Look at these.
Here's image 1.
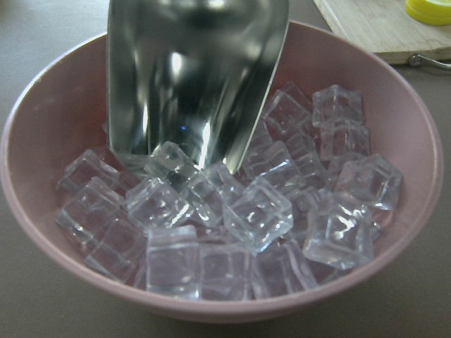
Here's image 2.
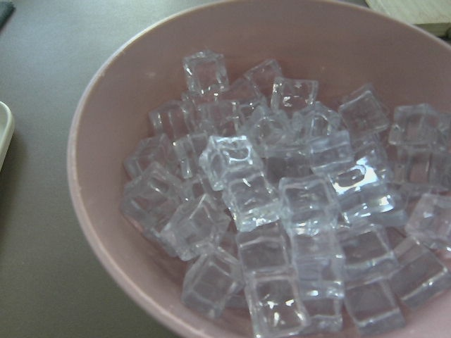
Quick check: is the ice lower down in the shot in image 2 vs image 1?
No
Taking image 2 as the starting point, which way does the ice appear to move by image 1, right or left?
Right
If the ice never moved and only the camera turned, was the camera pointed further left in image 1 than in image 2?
Yes
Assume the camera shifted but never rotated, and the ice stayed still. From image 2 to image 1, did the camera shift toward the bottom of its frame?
No
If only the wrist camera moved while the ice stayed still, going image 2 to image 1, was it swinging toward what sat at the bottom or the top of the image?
The top
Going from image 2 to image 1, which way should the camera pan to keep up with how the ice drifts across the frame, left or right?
Right
